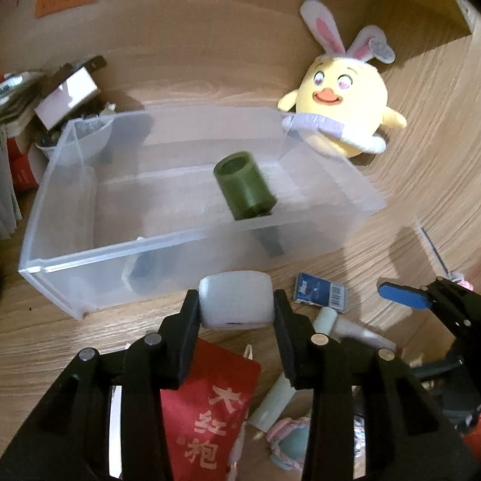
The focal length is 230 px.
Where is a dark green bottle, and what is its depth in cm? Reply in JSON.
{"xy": [244, 190], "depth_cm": 17.5}
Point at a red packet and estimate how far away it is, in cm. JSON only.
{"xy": [209, 413], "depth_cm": 9.8}
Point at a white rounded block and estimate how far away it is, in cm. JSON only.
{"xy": [235, 301], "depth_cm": 10.0}
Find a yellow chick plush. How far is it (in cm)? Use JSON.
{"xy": [342, 113], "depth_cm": 25.8}
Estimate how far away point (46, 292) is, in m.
0.091
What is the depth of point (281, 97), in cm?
35.4
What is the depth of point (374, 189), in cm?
17.4
